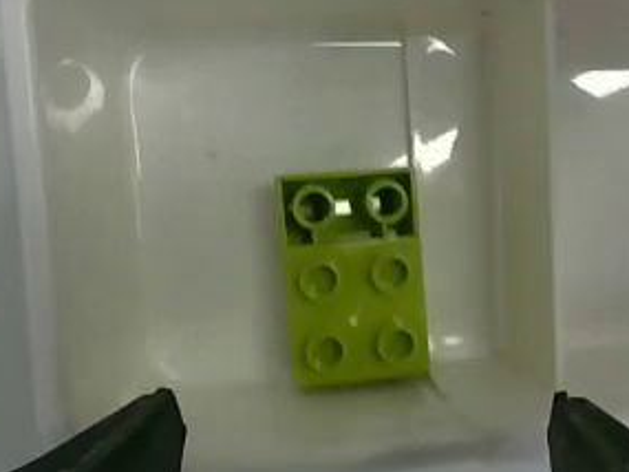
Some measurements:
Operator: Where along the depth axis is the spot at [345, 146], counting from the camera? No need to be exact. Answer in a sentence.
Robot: The spot at [345, 146] sits 0.21 meters from the camera.
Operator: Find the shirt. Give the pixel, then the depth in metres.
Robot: I don't see any shirt in this image.
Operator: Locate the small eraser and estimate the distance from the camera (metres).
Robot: I can't spot any small eraser.
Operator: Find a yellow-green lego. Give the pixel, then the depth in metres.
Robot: [358, 279], 0.19 meters
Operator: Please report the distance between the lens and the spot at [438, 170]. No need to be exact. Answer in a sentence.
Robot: The distance from the camera to the spot at [438, 170] is 0.21 meters.
